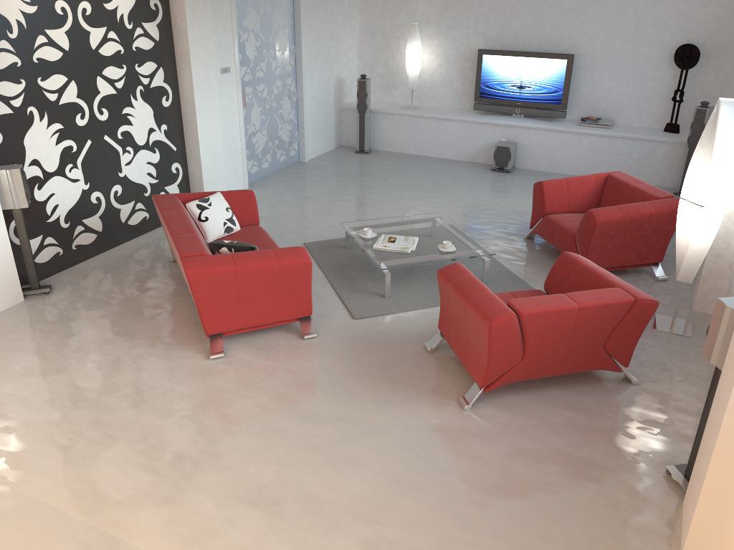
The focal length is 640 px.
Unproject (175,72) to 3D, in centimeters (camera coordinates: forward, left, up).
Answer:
(673, 203, 214)

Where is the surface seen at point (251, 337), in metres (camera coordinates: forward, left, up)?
(4.87, 0.88, -0.48)

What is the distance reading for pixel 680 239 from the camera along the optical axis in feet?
15.7

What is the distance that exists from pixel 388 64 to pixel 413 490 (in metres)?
8.14

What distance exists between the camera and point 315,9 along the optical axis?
8.92 meters

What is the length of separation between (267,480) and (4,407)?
6.15 ft

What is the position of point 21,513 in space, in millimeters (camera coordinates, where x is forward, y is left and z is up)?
(3269, 1775, -1226)

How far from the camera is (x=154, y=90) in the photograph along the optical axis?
6.51 meters

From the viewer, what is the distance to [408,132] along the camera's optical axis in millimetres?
9838

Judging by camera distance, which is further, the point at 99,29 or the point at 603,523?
the point at 99,29

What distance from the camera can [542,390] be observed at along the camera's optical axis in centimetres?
428

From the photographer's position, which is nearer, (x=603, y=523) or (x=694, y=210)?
(x=603, y=523)

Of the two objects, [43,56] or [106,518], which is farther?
[43,56]

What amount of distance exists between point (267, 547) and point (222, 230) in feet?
10.5

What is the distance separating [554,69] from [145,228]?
19.4 feet

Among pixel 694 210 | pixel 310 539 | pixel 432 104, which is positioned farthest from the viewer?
pixel 432 104

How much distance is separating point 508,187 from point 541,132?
1.16 meters

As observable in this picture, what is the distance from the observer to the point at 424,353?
15.4ft

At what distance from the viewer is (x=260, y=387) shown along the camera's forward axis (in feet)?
14.1

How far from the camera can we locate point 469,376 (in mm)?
4430

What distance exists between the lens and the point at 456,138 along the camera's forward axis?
9534 mm

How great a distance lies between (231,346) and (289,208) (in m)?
3.11

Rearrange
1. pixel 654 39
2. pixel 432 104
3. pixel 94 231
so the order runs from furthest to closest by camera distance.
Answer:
1. pixel 432 104
2. pixel 654 39
3. pixel 94 231
